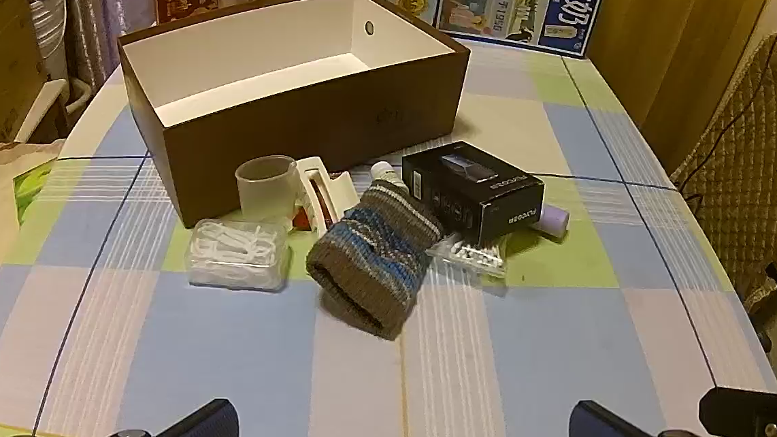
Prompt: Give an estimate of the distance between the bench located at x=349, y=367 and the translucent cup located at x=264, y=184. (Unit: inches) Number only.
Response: 6.7

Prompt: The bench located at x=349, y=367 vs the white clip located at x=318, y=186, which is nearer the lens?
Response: bench

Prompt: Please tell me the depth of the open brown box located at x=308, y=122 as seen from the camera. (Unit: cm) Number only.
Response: 46.3

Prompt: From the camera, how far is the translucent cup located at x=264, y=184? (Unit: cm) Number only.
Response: 41.8

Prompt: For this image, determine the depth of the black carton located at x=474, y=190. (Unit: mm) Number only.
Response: 441

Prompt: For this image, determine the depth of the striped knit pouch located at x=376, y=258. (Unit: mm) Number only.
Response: 423

